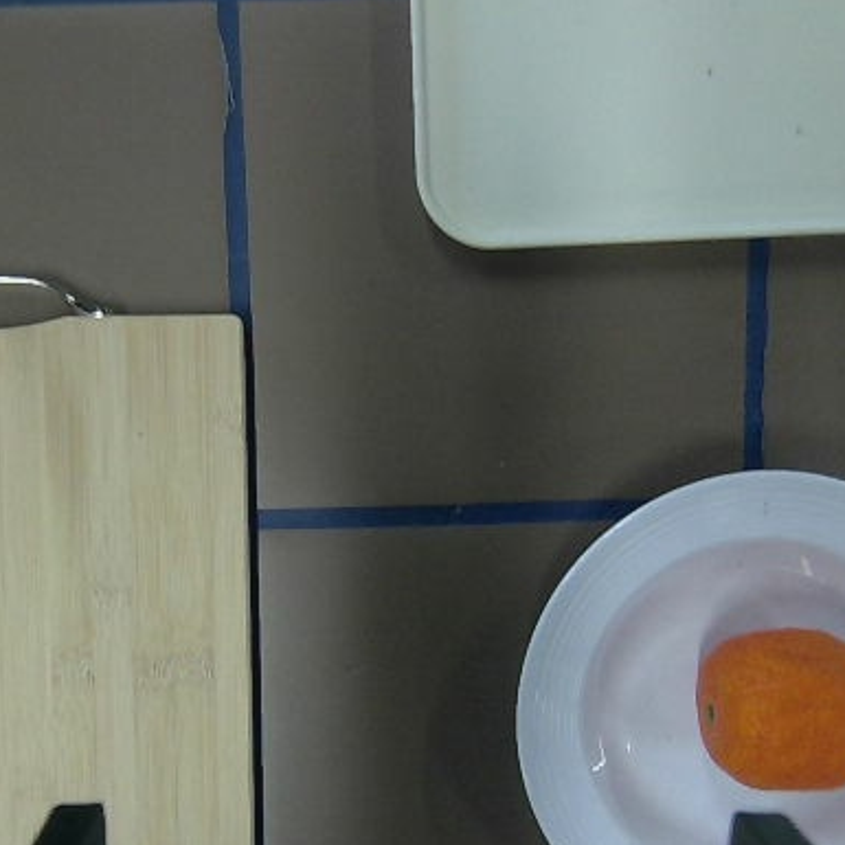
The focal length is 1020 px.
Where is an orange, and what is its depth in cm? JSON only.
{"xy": [786, 699], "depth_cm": 42.5}
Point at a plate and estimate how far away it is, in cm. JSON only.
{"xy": [729, 556], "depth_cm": 46.0}
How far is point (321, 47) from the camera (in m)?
0.466
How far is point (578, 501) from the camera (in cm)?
48.3
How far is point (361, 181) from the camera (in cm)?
47.1
